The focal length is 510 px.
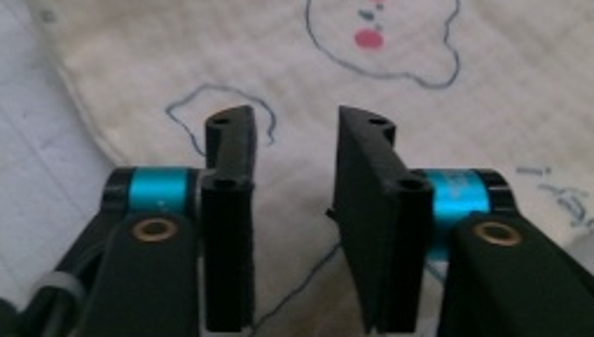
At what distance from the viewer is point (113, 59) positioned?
0.460 feet

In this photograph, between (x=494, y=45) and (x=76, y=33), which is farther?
(x=494, y=45)

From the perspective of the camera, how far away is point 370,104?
0.149m

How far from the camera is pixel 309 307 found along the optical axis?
0.394ft

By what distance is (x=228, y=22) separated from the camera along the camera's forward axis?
0.154 meters

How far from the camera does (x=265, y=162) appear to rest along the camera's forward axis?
0.134 m

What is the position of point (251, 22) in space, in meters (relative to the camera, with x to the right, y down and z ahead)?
(-0.014, -0.046, 0.155)

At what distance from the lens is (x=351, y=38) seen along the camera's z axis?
159 millimetres

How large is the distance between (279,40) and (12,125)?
0.261 feet

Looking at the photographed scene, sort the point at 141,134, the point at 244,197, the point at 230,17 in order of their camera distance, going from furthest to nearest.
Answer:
1. the point at 230,17
2. the point at 141,134
3. the point at 244,197

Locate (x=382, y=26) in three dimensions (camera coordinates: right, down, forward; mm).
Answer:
(27, -46, 164)

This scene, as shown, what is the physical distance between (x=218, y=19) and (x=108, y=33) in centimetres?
3.4

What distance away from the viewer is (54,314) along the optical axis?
60 millimetres

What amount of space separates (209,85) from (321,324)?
0.230 feet

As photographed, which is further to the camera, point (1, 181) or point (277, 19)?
point (277, 19)

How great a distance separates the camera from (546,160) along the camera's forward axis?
15.1 cm

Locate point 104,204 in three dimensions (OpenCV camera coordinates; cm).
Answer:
(-3.1, 0.6, 8.0)

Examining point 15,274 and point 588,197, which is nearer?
point 15,274

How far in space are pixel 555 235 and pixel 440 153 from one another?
0.035 metres

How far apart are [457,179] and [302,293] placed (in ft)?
0.167

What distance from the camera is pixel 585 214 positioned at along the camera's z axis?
14.5 cm

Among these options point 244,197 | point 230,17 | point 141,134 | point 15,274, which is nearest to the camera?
point 244,197

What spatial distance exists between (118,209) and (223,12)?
0.306ft
